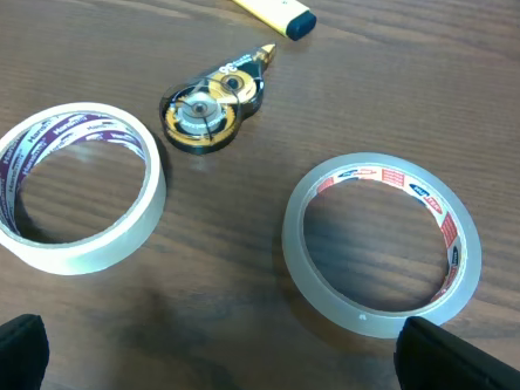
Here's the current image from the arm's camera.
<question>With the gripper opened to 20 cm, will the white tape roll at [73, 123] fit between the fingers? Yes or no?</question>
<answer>yes</answer>
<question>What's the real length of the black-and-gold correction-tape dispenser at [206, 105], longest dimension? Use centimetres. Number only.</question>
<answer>6.8</answer>
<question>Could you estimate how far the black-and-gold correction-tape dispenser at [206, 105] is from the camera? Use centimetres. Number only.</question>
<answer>22.1</answer>
